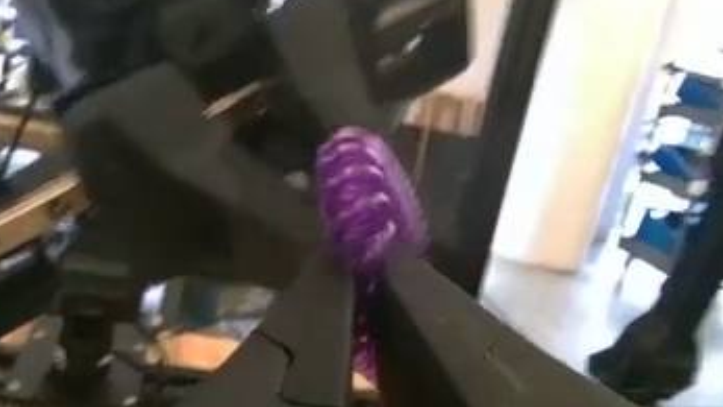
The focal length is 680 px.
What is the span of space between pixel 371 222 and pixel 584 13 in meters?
4.364

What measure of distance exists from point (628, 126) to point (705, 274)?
3.903 metres

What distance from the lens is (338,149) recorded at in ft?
0.368

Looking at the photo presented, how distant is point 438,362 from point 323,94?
0.111 metres

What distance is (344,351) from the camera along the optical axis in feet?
0.232

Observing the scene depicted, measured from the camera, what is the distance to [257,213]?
0.146m

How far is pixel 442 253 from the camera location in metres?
0.688

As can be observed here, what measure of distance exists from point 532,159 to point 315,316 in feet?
14.236

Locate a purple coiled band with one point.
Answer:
[367,193]

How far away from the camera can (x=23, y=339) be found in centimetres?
69.5

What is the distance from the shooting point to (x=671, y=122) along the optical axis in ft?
14.348

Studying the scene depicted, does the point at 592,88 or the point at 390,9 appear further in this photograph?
the point at 592,88

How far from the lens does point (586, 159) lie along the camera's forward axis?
429.4cm

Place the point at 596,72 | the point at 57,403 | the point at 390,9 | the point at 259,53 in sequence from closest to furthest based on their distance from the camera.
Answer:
the point at 259,53
the point at 390,9
the point at 57,403
the point at 596,72

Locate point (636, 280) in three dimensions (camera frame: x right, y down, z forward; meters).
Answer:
(1.834, 0.508, 4.732)

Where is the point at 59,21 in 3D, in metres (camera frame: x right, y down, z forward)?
(-0.089, -0.053, 0.188)

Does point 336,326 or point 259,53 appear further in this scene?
point 259,53

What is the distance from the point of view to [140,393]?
662 mm
